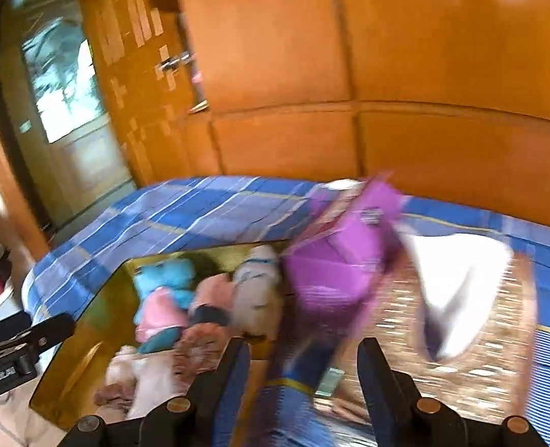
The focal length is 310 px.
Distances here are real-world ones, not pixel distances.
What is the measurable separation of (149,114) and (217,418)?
5.641 feet

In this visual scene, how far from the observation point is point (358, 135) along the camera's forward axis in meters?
0.528

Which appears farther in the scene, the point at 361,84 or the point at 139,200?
the point at 139,200

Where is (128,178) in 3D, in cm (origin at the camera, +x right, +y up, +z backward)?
(-176.9, 57.7, -346.1)

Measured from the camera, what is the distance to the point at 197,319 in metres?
0.315

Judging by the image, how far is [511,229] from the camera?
1.184ft

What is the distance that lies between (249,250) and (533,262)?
37.2 cm

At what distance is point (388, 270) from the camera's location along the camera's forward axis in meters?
0.218

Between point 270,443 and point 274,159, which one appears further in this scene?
point 274,159

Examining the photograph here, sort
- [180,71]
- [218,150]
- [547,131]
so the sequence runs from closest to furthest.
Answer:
1. [547,131]
2. [218,150]
3. [180,71]

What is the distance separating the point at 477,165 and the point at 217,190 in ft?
1.785

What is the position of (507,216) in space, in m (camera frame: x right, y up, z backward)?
(0.358, 0.023, -0.389)

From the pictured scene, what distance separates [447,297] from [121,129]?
80.56 inches

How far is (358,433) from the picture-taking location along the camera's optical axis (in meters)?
0.133

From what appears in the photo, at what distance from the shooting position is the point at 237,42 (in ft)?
1.863

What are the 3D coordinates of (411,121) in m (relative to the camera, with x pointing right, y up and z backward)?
(0.214, 0.170, -0.453)

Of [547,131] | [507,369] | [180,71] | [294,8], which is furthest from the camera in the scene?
[180,71]

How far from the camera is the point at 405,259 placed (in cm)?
22.0

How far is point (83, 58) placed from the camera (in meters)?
2.868

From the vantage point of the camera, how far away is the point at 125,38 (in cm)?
131.6

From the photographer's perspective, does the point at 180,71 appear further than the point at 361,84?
Yes

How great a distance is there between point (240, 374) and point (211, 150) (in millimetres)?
760

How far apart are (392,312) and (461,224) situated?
0.976 ft
